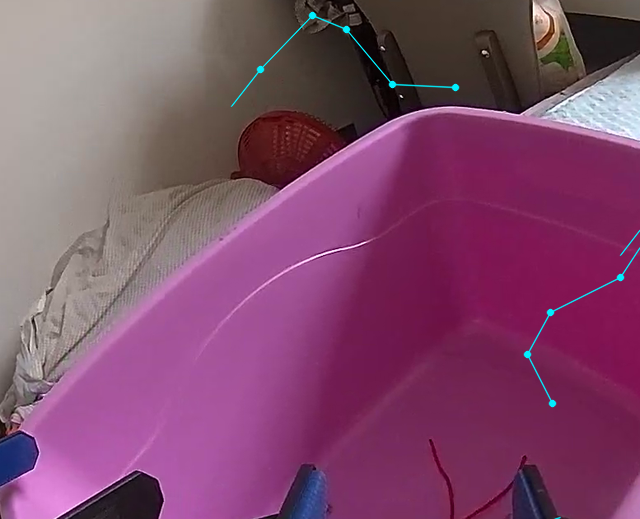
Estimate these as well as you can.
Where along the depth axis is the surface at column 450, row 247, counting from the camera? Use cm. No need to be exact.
37 cm

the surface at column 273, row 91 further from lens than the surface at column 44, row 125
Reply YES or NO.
YES

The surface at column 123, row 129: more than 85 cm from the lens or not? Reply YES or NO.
YES

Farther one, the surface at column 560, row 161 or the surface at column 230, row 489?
the surface at column 230, row 489

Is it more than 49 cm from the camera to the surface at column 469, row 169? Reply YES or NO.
NO

